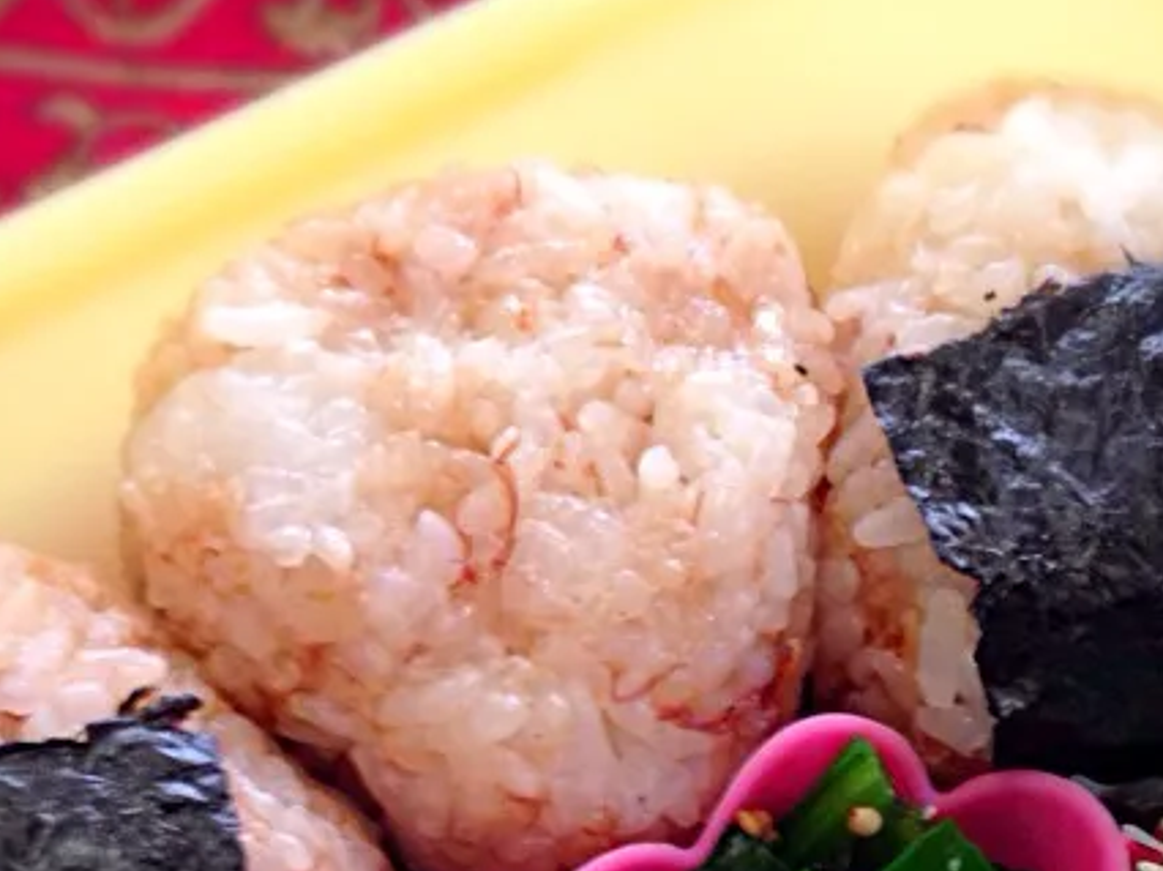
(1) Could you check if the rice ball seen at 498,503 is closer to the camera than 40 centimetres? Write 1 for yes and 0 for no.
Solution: 1
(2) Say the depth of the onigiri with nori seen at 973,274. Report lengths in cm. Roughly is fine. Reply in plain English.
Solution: About 24 centimetres.
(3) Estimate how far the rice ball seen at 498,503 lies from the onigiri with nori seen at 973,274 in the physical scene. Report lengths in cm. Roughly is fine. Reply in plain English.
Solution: Just about 4 centimetres.
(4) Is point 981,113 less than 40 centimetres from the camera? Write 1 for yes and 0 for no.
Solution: 1
